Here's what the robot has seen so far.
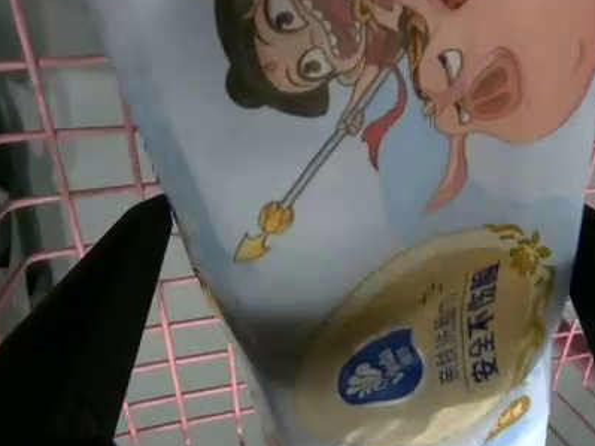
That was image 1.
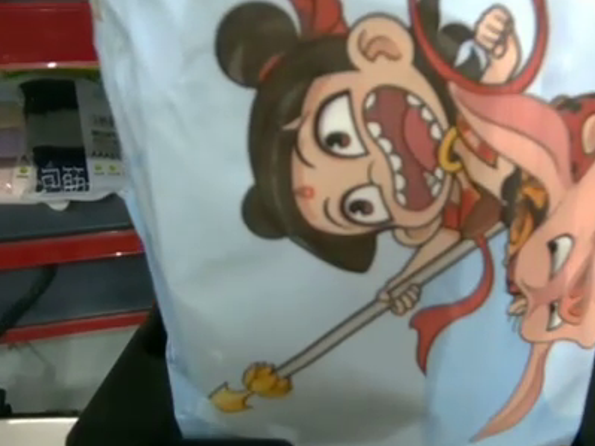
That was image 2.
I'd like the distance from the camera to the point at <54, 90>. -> 0.647 m
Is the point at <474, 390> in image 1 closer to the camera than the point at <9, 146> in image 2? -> yes
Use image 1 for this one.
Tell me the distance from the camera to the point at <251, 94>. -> 0.071 m
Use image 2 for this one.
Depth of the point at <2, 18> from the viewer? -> 0.283 m
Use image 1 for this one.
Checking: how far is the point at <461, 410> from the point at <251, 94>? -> 0.081 m
